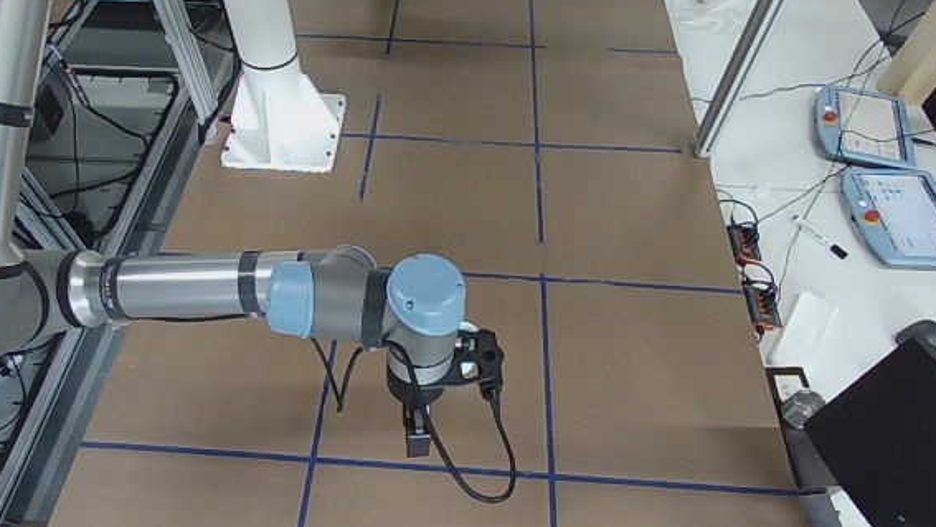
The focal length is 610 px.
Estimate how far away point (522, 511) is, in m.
0.979
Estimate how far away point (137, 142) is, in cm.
249.4
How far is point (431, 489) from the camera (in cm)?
99.5
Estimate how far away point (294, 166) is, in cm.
141.1
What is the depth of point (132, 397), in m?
1.090
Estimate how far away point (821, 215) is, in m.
1.477
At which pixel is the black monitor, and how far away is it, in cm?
(893, 435), 82.1 cm
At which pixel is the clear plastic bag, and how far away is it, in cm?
(707, 5), 195.2 cm
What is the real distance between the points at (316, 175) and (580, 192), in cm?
60.5
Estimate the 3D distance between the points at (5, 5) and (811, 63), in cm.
205.2
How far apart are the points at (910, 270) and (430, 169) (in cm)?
111.1
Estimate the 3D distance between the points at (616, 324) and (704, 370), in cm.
17.5
